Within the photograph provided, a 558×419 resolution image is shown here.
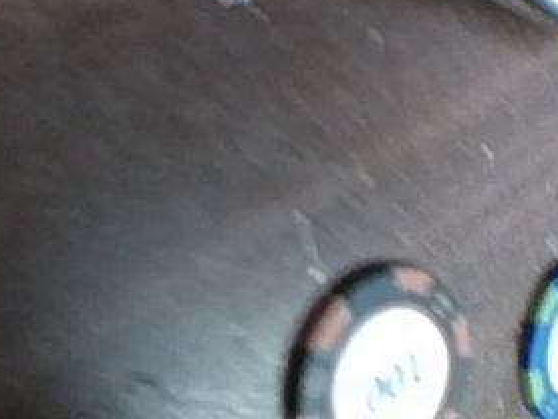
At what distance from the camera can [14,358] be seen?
7.9 centimetres

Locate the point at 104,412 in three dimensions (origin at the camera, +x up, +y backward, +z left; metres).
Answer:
(-0.027, -0.086, 0.024)

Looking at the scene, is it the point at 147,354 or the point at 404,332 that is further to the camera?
the point at 404,332

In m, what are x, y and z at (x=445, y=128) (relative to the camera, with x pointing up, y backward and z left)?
(0.015, -0.119, -0.030)

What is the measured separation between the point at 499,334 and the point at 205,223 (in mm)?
71

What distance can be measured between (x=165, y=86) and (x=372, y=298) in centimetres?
4.8

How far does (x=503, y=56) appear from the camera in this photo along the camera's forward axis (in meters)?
0.128

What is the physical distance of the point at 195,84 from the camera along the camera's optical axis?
9.2cm

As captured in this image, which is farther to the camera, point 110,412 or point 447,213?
point 447,213

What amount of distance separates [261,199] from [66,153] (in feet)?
0.098

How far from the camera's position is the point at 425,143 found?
0.116 metres

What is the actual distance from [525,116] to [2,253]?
0.104 m

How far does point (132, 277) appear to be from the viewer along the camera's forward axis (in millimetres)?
88

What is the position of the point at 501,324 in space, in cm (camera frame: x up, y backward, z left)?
(-2.3, -13.1, -4.6)

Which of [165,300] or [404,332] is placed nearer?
[165,300]

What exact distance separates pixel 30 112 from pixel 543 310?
0.110 meters

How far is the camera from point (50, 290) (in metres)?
0.081

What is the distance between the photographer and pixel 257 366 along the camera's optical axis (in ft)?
0.324

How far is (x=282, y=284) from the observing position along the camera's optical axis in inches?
3.97

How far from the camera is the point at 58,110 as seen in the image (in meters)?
0.081
